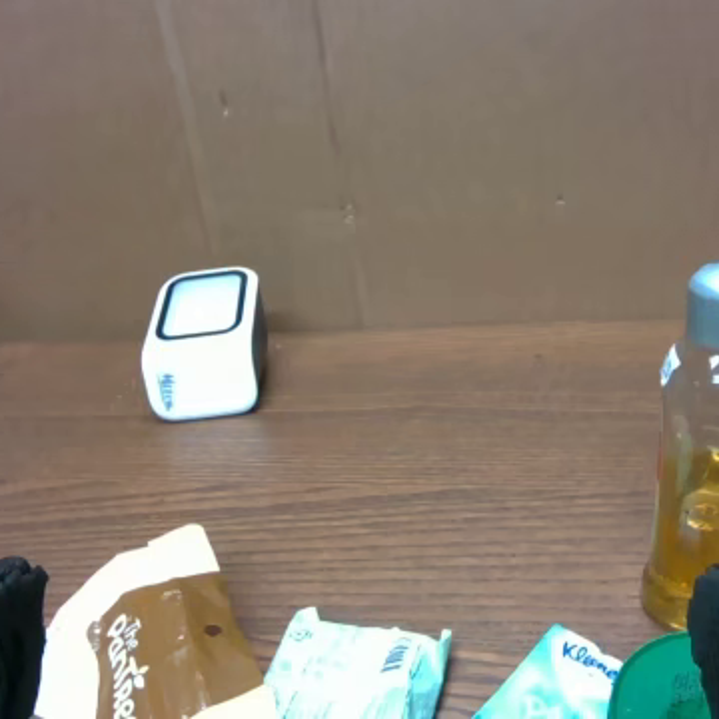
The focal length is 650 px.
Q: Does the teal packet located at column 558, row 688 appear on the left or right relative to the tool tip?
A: right
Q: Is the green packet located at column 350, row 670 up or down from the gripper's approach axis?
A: down
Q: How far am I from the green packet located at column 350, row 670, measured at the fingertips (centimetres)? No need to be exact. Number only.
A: 20
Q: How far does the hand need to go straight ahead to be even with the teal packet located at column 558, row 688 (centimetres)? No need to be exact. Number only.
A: 10
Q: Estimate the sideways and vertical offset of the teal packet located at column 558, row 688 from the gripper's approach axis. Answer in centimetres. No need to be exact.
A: 7 right; 15 down
